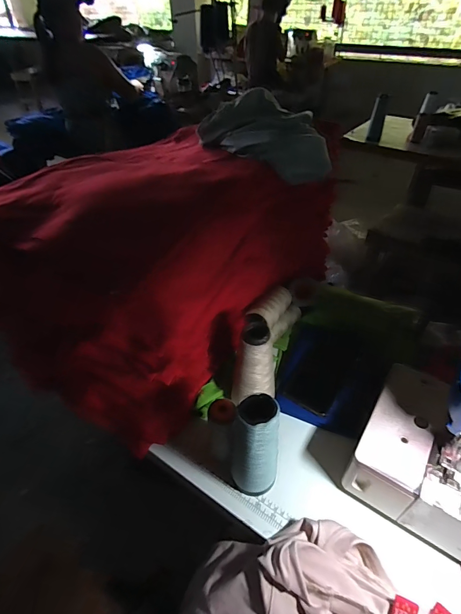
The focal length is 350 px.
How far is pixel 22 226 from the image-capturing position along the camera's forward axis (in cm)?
61.3

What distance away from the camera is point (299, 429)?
55.4 cm

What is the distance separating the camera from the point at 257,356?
1.627ft

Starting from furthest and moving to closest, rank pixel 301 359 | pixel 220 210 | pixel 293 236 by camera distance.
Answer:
pixel 293 236 > pixel 301 359 > pixel 220 210

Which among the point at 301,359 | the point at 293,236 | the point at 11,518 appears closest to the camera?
the point at 301,359

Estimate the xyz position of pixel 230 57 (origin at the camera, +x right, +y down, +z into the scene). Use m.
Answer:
(-0.002, -1.520, 2.103)

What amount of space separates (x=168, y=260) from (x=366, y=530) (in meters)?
0.44

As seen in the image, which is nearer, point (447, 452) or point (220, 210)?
point (447, 452)

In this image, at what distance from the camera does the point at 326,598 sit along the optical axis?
0.38 m

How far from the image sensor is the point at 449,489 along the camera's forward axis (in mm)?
393

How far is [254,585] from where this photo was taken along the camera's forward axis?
40.7cm

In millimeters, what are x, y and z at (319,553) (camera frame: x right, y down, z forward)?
(107, 295, 415)

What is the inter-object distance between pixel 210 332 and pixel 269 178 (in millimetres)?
283

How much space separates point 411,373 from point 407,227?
124.8cm

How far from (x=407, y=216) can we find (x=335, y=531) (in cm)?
146.4

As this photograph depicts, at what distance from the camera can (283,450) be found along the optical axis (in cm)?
53.8

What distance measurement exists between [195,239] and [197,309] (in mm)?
100

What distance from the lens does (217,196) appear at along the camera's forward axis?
1.672ft

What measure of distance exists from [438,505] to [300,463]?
0.19 metres

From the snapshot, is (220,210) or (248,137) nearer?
(220,210)

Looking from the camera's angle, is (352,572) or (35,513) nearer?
(352,572)

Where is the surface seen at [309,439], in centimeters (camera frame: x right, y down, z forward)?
(12.4, 21.0, 54.6)

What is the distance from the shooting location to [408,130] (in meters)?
1.65
